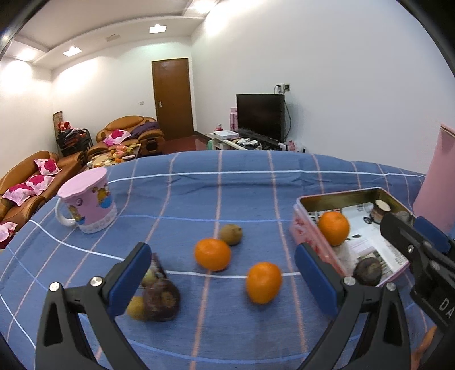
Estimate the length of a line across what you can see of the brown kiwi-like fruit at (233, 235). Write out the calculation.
Physical size ≈ 2.9 cm
Endpoints: (221, 227), (241, 240)
Size in pixels = √((241 - 221)² + (240 - 227)²) = 24 px
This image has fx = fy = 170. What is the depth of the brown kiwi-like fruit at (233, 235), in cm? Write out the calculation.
Distance from the camera = focal length × physical size / size in pixels = 170 × 2.9 / 24 = 20.5 cm
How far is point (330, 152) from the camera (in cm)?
114.0
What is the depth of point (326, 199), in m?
0.219
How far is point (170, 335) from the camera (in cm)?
11.2
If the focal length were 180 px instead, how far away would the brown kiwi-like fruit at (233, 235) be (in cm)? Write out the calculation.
Distance from the camera = focal length × physical size / size in pixels = 180 × 2.9 / 24 = 21.8 cm
